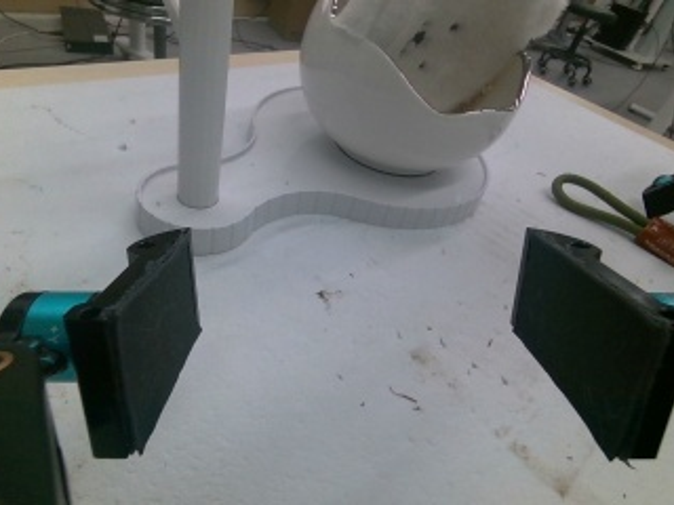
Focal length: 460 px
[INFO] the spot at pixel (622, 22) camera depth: 360.2 cm
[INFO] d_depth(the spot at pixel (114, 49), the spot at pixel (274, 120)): 154.6 cm
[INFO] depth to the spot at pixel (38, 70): 32.3 cm
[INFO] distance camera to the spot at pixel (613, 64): 368.3 cm
